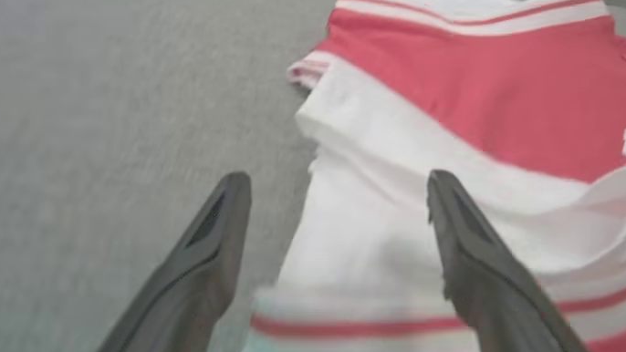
With point 529,201 as zero, what's the depth of point 183,63? (in mm) Just the number.
45
Which of point 323,173 or point 558,110 is the shorter distance from the camera?
point 323,173
camera to point 246,69 distance pls
(in mm) Just the number.
201
Tell me the distance from the camera to point 495,61. (in mm) Just the number.
228
Compute the depth of point 615,80 in camera coordinates. (in mm) Just the number.
230
What is the true 3D distance from point 615,80 to point 183,63? (in mm) Just the number.
224
